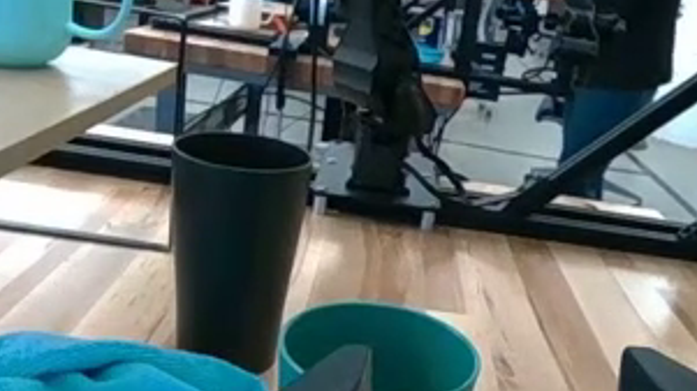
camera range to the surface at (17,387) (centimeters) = 32
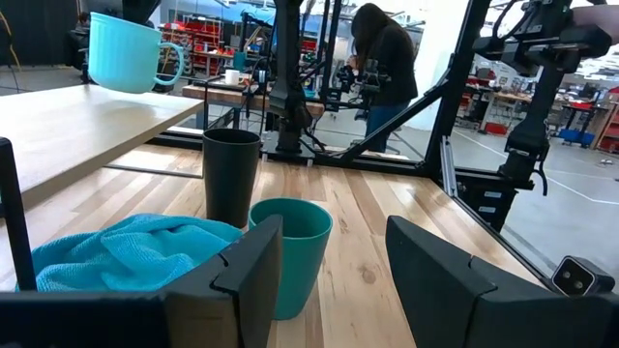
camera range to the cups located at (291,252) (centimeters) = 27
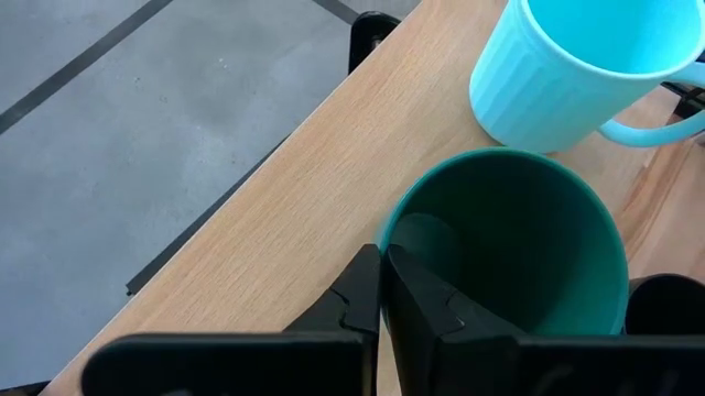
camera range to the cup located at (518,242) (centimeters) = 14
